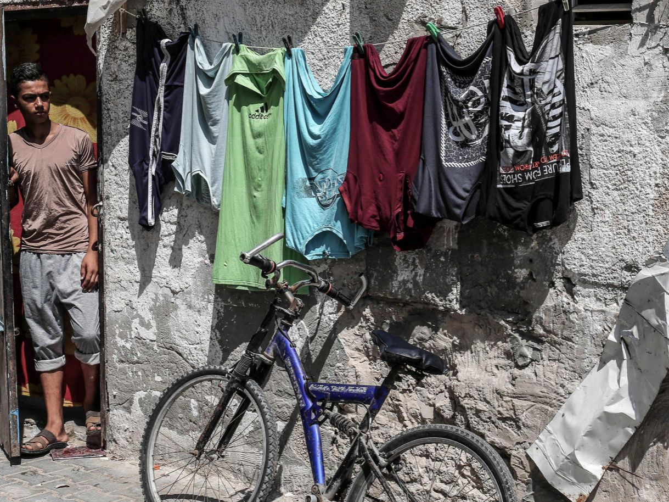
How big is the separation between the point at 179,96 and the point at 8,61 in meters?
1.99

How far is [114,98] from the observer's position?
4.80 m

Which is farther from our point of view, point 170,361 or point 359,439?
point 170,361

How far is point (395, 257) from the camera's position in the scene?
3.91m

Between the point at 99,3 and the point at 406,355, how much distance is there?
2.45 meters

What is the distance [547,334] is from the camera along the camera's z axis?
354cm

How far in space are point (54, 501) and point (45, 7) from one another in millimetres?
2746

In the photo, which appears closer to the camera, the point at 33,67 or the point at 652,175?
the point at 652,175

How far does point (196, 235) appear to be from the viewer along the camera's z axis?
4523 millimetres

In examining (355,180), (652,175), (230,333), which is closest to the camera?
(652,175)

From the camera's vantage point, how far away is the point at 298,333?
4.28m

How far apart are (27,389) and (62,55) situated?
231 cm

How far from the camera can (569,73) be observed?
319 centimetres

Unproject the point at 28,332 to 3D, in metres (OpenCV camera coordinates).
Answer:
(-2.12, 0.57, 5.93)

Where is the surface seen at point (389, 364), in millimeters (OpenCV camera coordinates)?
(221, 453, 3327)

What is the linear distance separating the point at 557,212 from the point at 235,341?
1.98 metres

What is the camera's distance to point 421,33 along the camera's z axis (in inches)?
147

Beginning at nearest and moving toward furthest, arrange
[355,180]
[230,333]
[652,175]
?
[652,175]
[355,180]
[230,333]

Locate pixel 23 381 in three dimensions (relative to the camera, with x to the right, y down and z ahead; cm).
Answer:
(-216, 91, 593)

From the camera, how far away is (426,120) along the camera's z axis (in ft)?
11.7

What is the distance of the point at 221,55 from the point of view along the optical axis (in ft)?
13.7

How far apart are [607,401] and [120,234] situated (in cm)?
287

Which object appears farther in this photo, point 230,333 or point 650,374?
point 230,333
